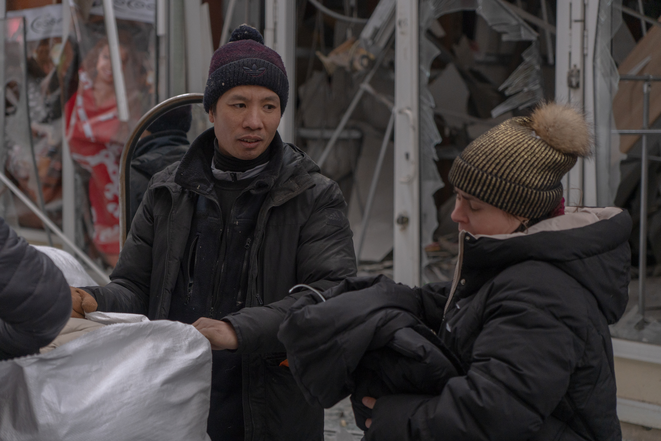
Given the maroon and black hat seen at [245, 67] and the gold striped knit hat seen at [523, 160], return the one farther from the camera.
maroon and black hat

Estimate the bundled clothing seen at [365, 345]'s real width, not how big it looks in the image. In centimetres, please. Just the number.
43

Please tell me how long the coat hood seen at [568, 252] is. In centimetres, please. Just the number.
40

What's the minimum gripper opening that fits around the gold striped knit hat seen at [523, 160]? In centimetres, please. Just the number.
25

For my lab report, what is the width of the maroon and black hat seen at [245, 67]? In centimetres, please. Just the number.
22

